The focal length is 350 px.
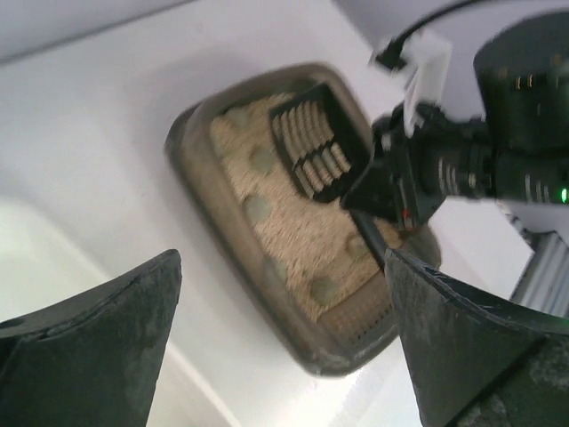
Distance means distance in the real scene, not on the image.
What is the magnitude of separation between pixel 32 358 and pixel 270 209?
39.2 centimetres

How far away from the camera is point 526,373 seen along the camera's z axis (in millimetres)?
62

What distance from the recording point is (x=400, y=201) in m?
0.298

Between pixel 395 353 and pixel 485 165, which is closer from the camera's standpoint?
pixel 485 165

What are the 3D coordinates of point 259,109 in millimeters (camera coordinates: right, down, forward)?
(-38, -141, 468)

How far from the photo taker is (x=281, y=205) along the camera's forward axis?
0.462 m

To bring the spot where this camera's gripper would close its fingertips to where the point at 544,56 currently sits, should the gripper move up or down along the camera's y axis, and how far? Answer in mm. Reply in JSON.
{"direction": "up", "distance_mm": 97}

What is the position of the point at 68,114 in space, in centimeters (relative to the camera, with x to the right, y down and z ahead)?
(-25.6, -11.7, 40.0)

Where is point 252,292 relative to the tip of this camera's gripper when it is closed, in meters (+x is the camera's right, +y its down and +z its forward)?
(-0.034, 0.064, 0.218)

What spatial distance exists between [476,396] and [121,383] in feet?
0.302

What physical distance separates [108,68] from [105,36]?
0.162 ft

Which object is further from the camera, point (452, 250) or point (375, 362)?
point (452, 250)

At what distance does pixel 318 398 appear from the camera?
16.37 inches

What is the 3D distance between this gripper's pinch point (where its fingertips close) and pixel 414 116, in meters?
0.180

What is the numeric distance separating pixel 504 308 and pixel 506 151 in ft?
0.606

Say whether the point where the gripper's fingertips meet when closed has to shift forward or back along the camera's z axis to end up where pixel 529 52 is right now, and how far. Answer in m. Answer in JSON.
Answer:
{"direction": "forward", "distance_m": 0.029}

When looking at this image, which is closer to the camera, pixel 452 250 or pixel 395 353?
pixel 395 353

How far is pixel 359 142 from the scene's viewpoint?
48.7cm

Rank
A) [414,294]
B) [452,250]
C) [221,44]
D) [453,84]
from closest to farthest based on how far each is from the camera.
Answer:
1. [414,294]
2. [221,44]
3. [452,250]
4. [453,84]

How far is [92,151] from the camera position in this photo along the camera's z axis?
1.305ft

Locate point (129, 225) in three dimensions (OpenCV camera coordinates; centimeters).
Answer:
(-17.9, 1.3, 39.1)

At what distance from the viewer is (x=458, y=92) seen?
2.203 feet

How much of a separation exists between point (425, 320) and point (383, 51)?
213 mm

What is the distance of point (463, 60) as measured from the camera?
633mm

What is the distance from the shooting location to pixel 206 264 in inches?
16.23

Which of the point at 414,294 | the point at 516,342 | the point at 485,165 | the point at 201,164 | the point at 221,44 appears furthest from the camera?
the point at 221,44

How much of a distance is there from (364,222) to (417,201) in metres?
0.116
